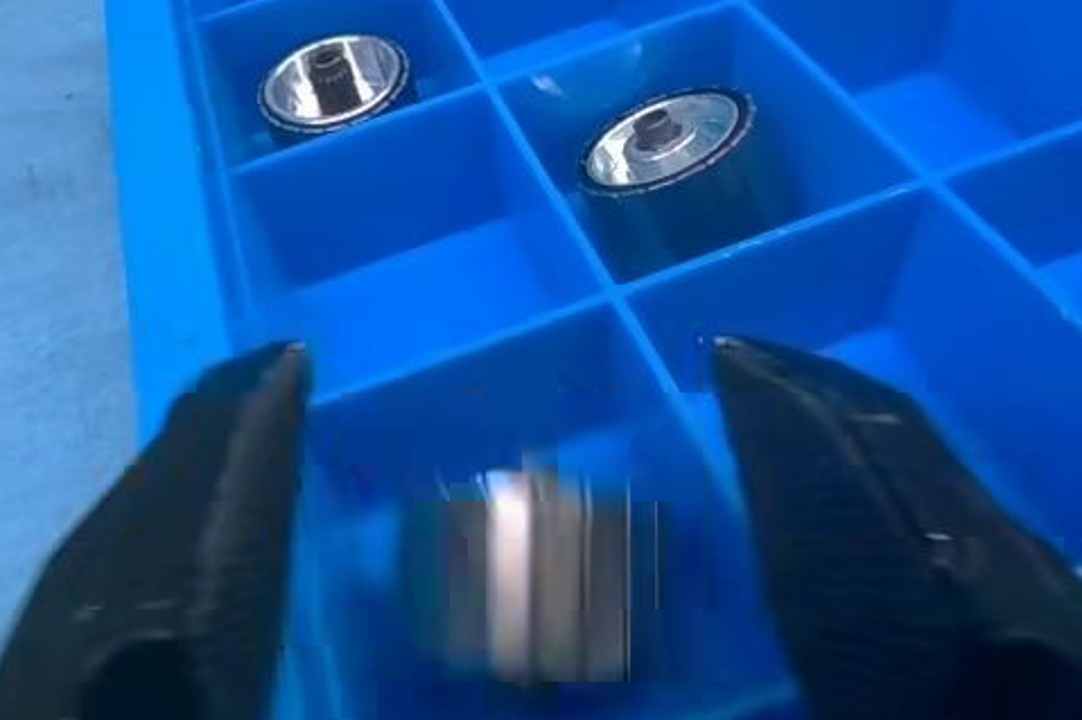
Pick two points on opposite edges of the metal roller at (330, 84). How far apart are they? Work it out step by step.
Physical size ≈ 3.5 cm
Opposite edges: (260, 108), (408, 58)
Size in the image = √((408 - 260)² + (108 - 58)²) = 156 px
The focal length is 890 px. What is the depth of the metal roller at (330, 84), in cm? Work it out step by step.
Distance from the camera = focal length · physical size / size in the image = 890 · 3.5 / 156 = 20.0 cm
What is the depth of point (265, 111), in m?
0.198
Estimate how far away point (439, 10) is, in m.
0.193
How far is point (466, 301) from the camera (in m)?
0.181
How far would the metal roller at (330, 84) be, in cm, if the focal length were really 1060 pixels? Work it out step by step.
Distance from the camera = focal length · physical size / size in the image = 1060 · 3.5 / 156 = 23.8 cm
